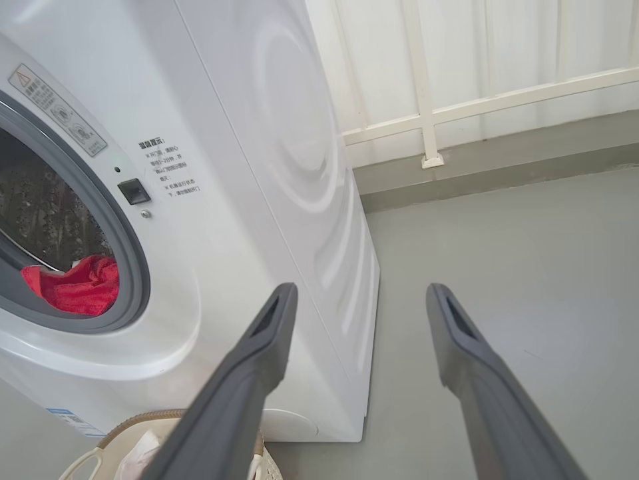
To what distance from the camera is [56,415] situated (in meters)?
0.636

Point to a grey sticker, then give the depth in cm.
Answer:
(55,110), 28.7 cm

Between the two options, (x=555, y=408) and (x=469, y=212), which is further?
(x=469, y=212)

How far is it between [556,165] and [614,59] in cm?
35.1

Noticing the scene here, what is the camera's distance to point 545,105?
1091 millimetres

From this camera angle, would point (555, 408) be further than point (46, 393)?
No

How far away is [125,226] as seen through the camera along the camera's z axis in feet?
1.138

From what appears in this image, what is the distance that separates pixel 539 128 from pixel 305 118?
1.064m

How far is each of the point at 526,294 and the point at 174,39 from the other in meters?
0.710

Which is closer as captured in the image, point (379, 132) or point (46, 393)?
point (46, 393)

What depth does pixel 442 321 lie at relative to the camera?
89 millimetres

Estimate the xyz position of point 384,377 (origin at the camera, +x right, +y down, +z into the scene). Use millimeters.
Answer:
(121, 261, 591)

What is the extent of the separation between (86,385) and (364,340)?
45.7 centimetres

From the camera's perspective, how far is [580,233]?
0.729 metres

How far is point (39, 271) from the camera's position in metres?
0.455

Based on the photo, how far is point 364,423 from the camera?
53.1 cm

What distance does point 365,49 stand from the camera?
1083mm

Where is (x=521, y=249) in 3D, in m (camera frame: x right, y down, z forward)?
(0.495, 0.021, 0.758)
